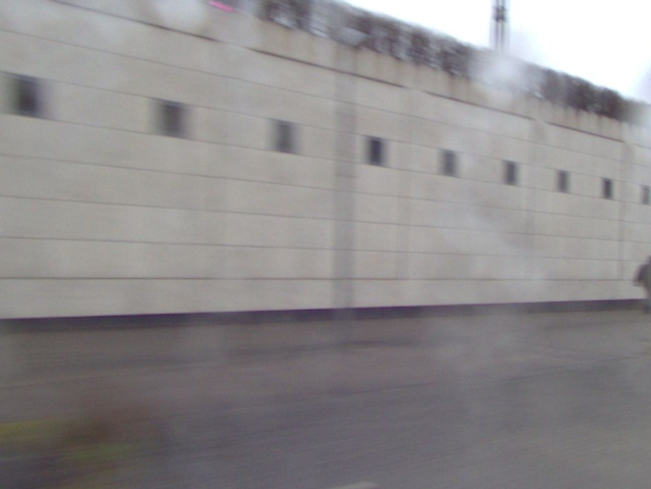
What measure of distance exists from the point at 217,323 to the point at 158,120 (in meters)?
3.57

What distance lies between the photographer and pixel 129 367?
8.02 meters

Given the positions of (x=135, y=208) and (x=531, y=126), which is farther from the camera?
(x=531, y=126)

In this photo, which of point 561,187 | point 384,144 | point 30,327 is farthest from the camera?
point 561,187

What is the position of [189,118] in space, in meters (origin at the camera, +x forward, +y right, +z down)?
(12.80, -2.41, -2.15)

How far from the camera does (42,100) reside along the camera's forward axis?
36.9 feet

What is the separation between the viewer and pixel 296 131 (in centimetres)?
1425

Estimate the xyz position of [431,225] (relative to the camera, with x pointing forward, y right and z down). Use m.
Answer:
(16.66, 2.51, -0.42)

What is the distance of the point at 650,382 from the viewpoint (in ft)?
27.3

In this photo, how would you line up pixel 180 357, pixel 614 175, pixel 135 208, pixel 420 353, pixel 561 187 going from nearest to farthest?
pixel 180 357 < pixel 420 353 < pixel 135 208 < pixel 561 187 < pixel 614 175

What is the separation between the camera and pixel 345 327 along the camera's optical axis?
12745 mm

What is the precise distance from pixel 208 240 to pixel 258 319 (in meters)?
1.75

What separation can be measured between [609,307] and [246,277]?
489 inches

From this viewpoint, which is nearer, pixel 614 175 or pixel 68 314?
pixel 68 314

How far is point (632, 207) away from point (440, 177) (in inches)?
347

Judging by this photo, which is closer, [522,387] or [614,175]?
[522,387]

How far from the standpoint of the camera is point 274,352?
379 inches

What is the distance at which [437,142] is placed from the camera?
54.9 feet

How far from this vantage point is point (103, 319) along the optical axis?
11785mm

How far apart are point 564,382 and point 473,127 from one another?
1041 centimetres

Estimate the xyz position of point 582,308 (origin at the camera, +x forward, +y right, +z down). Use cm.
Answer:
(1991, 733, 175)

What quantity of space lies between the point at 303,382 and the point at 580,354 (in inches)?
205

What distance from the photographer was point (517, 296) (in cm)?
1856
